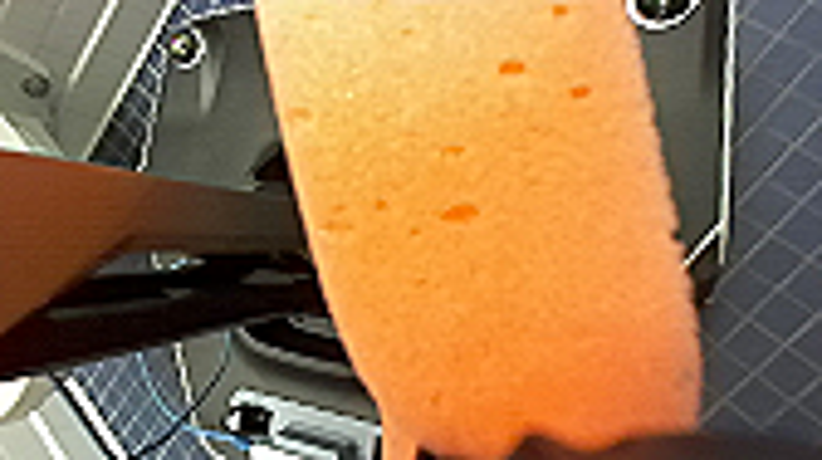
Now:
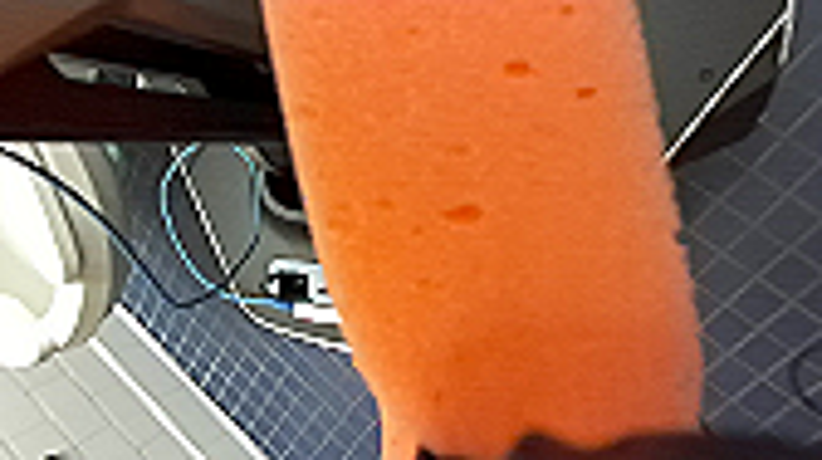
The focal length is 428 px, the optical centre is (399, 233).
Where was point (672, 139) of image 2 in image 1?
hidden
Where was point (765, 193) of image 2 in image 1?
[722, 346]
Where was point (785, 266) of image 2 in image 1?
[747, 421]
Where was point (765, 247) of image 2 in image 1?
[726, 399]
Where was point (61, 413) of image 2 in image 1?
out of view
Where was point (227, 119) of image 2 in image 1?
[204, 319]
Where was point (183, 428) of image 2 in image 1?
out of view
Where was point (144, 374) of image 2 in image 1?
out of view
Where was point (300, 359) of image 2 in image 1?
out of view
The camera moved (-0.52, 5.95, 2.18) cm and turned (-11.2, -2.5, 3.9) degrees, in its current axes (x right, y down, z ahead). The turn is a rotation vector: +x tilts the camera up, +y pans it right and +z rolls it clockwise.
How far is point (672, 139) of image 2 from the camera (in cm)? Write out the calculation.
Same point in image 1: hidden, so can't triangulate
Depth by eye ≈ 33.0 cm
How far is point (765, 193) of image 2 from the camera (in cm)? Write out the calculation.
Same point in image 1: (722, 346)
Lens distortion: small
With the camera's turn undone = (722, 346) rotated by (11.2, 2.5, -3.9) degrees = (747, 240)
Shift in y = 240 − 193 = 47 px
Pixels from centre = 240 − 233 = 7 px
Depth = (focal length × move down − pixels from centre × move ahead) / shift = (428 × 5.95 − 7 × 2.18) / 47 = (2546.6 − 15.26) / 47 = 2531.34 / 47 = 53.9 cm
